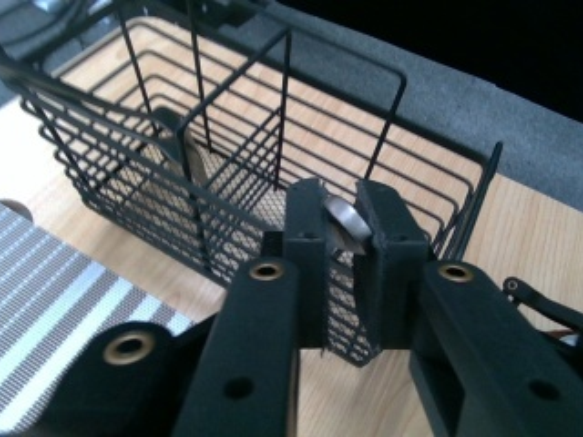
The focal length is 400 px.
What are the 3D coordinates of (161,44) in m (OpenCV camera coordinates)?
(-0.122, -0.164, 0.379)

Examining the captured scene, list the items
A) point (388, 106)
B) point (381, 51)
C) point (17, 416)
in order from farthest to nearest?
point (381, 51), point (388, 106), point (17, 416)

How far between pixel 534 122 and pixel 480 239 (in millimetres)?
1247

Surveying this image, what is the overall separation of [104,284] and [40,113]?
0.113 metres

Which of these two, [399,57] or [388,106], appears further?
[399,57]

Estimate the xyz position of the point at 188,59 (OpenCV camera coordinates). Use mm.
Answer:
(-95, -148, 373)

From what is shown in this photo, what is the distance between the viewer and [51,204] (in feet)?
0.945

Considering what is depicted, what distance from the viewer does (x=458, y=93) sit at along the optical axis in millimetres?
1334

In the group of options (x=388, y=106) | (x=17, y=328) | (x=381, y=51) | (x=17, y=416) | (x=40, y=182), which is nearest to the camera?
(x=17, y=416)

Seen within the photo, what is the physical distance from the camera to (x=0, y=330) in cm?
24.2

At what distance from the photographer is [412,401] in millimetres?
236

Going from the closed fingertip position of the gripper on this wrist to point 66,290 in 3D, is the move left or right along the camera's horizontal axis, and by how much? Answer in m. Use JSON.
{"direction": "left", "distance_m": 0.158}

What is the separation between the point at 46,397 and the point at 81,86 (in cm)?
24.6

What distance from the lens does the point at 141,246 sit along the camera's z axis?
0.906 ft

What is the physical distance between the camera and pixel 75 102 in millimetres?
183

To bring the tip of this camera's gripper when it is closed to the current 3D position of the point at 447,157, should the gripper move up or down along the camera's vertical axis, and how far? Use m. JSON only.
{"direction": "up", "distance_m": 0.055}

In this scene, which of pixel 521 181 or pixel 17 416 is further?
pixel 521 181

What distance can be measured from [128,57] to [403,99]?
1.104 metres

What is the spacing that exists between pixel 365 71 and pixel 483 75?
0.429 meters

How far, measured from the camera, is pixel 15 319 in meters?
0.246

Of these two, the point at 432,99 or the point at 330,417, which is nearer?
the point at 330,417

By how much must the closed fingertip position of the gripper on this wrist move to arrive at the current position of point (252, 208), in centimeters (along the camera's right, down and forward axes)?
(-4.4, -0.9, 18.1)

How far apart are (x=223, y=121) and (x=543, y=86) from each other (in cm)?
102.3

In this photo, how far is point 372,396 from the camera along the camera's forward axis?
23.6cm

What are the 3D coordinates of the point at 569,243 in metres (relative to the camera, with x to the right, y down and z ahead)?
(0.221, 0.020, 0.301)

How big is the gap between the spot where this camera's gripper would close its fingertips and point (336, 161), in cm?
21.8

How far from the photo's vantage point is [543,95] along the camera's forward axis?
102.4cm
